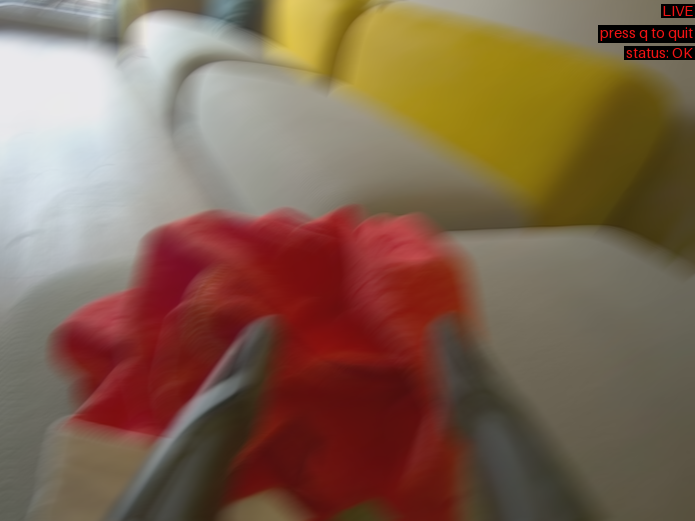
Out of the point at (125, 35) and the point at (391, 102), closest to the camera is the point at (391, 102).
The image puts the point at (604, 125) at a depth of 0.81 m.
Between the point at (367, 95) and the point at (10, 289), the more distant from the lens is the point at (367, 95).
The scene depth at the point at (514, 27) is 1.22 m.
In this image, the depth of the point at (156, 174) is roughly 1.31 m.
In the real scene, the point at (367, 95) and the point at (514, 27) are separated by 0.52 m, point to point.
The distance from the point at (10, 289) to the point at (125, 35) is 2.80 m.
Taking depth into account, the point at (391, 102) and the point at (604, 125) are 0.70 m apart.
